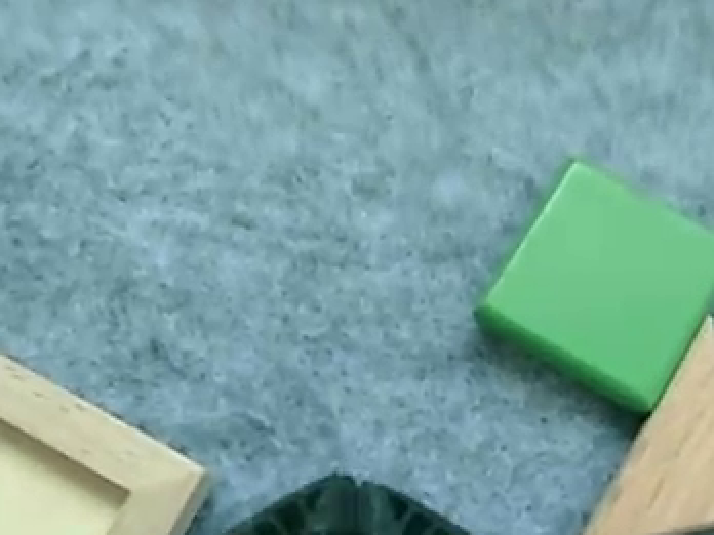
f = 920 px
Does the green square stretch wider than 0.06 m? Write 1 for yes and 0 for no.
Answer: 0
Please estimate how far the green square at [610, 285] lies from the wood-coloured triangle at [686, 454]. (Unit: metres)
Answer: 0.032
